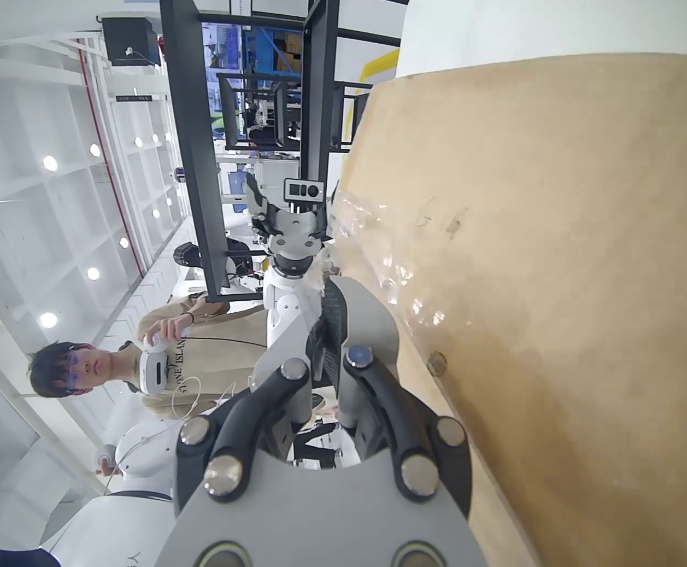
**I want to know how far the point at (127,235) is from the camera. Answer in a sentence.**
The depth is 417.6 centimetres.

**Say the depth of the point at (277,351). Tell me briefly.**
Approximately 9.1 centimetres.

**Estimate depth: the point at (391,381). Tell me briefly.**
Estimated at 7.6 centimetres.

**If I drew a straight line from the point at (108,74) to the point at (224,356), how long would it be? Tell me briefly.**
Somewhere around 506.2 centimetres.

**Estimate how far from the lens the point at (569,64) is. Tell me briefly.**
Somewhere near 8.2 centimetres.

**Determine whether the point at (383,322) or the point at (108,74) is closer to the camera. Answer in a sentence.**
That would be the point at (383,322).

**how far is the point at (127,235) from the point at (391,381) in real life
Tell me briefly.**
About 554.0 centimetres apart.

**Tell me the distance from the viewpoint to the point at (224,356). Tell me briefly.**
About 92.3 centimetres from the camera.

